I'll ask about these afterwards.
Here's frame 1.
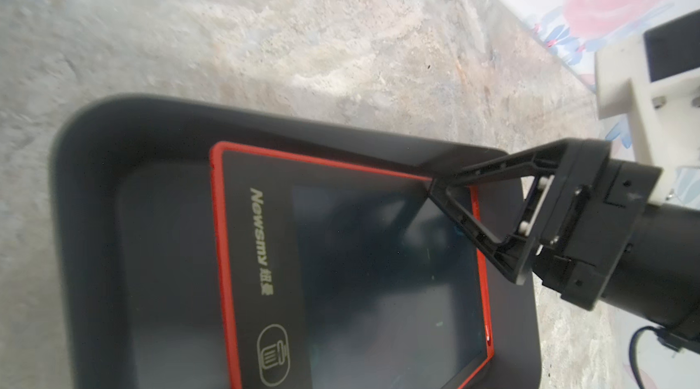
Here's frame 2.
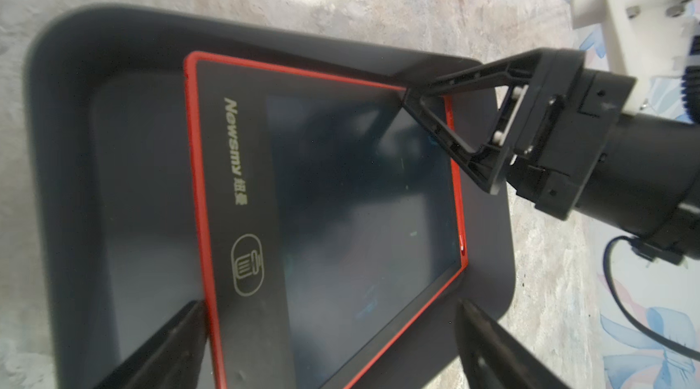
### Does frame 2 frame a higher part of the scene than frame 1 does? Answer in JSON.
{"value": "no"}

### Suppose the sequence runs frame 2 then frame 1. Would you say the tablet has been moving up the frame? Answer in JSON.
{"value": "no"}

